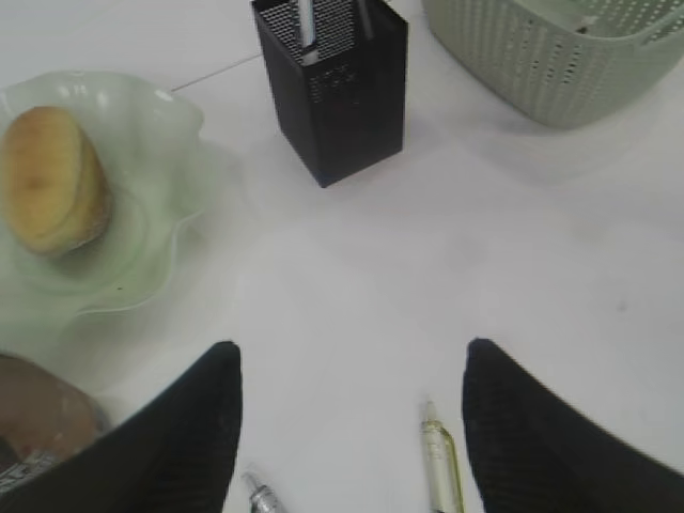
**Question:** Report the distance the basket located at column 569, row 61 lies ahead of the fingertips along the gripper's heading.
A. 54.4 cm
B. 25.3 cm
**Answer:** B

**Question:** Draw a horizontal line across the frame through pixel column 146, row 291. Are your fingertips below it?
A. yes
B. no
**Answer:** A

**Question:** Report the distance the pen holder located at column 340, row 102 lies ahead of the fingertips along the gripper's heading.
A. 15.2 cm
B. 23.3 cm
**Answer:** B

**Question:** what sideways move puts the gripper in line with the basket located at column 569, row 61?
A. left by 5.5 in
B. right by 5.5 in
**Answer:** B

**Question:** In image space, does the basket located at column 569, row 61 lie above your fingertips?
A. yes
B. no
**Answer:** A

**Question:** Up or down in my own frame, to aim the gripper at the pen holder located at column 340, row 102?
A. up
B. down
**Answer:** A

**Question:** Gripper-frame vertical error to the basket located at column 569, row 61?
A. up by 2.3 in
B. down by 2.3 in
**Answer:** A

